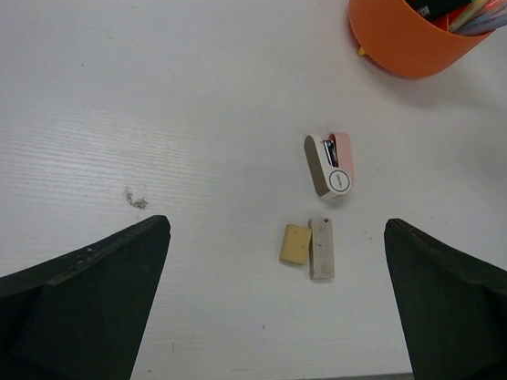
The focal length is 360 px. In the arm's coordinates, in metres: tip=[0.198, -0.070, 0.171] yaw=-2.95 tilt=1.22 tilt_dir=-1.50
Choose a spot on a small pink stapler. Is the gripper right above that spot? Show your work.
Small pink stapler: at (329, 157)
Where the gripper would land: (219, 261)
Error right in the picture ≈ 0.092 m
Error up in the picture ≈ 0.096 m
Picture right, in the arm's axes = (cos(yaw), sin(yaw)) = (cos(-2.95), sin(-2.95)) = (-0.982, -0.190)
Picture up, in the arm's axes = (-sin(yaw), cos(yaw)) = (0.190, -0.982)
Move = error right × picture right + error up × picture up = 0.092 × (-0.982, -0.190) + 0.096 × (0.190, -0.982) = (-0.072, -0.112) m
New position = tip + move = (0.198, -0.070) + (-0.072, -0.112) = (0.126, -0.182) m
Distance to move = √((-0.072)² + (-0.112)²) = 0.133 m
Lined up (within 0.02 m)? 0.133 ≥ 0.02, so no
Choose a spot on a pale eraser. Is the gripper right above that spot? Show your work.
Pale eraser: at (321, 245)
Where the gripper would land: (219, 261)
Error right in the picture ≈ 0.088 m
Error up in the picture ≈ 0.016 m
Picture right, in the arm's axes = (cos(yaw), sin(yaw)) = (cos(-2.95), sin(-2.95)) = (-0.982, -0.190)
Picture up, in the arm's axes = (-sin(yaw), cos(yaw)) = (0.190, -0.982)
Move = error right × picture right + error up × picture up = 0.088 × (-0.982, -0.190) + 0.016 × (0.190, -0.982) = (-0.083, -0.032) m
New position = tip + move = (0.198, -0.070) + (-0.083, -0.032) = (0.115, -0.102) m
Distance to move = √((-0.083)² + (-0.032)²) = 0.089 m
Lined up (within 0.02 m)? 0.089 ≥ 0.02, so no
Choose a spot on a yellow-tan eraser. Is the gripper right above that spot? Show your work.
Yellow-tan eraser: at (296, 236)
Where the gripper would land: (219, 261)
Error right in the picture ≈ 0.065 m
Error up in the picture ≈ 0.023 m
Picture right, in the arm's axes = (cos(yaw), sin(yaw)) = (cos(-2.95), sin(-2.95)) = (-0.982, -0.190)
Picture up, in the arm's axes = (-sin(yaw), cos(yaw)) = (0.190, -0.982)
Move = error right × picture right + error up × picture up = 0.065 × (-0.982, -0.190) + 0.023 × (0.190, -0.982) = (-0.059, -0.035) m
New position = tip + move = (0.198, -0.070) + (-0.059, -0.035) = (0.139, -0.105) m
Distance to move = √((-0.059)² + (-0.035)²) = 0.069 m
Lined up (within 0.02 m)? 0.069 ≥ 0.02, so no
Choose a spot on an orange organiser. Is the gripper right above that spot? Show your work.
Orange organiser: at (414, 47)
Where the gripper would land: (219, 261)
Error right in the picture ≈ 0.170 m
Error up in the picture ≈ 0.207 m
Picture right, in the arm's axes = (cos(yaw), sin(yaw)) = (cos(-2.95), sin(-2.95)) = (-0.982, -0.190)
Picture up, in the arm's axes = (-sin(yaw), cos(yaw)) = (0.190, -0.982)
Move = error right × picture right + error up × picture up = 0.170 × (-0.982, -0.190) + 0.207 × (0.190, -0.982) = (-0.128, -0.236) m
New position = tip + move = (0.198, -0.070) + (-0.128, -0.236) = (0.070, -0.306) m
Distance to move = √((-0.128)² + (-0.236)²) = 0.268 m
Lined up (within 0.02 m)? 0.268 ≥ 0.02, so no
